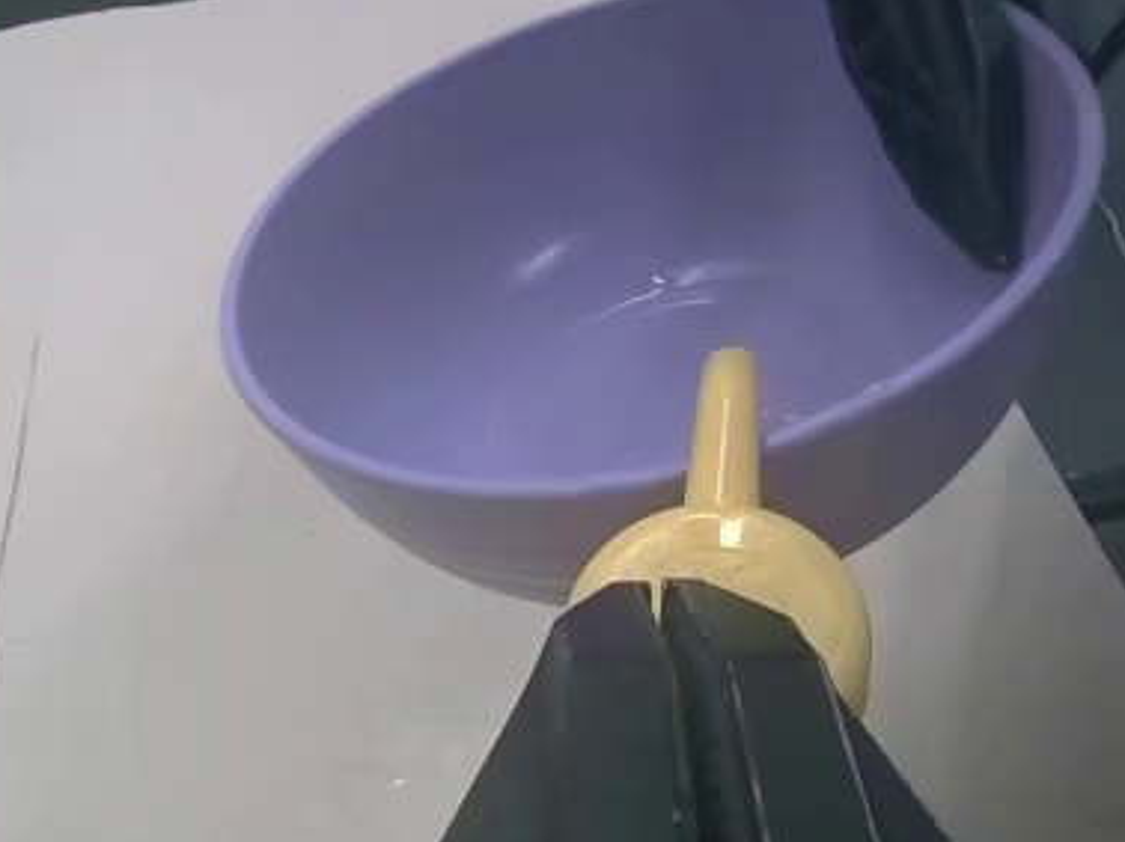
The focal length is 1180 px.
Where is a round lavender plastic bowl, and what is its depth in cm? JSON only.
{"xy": [480, 301], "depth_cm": 24.6}
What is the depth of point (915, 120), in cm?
19.5
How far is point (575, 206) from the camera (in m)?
0.250
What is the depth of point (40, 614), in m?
0.404
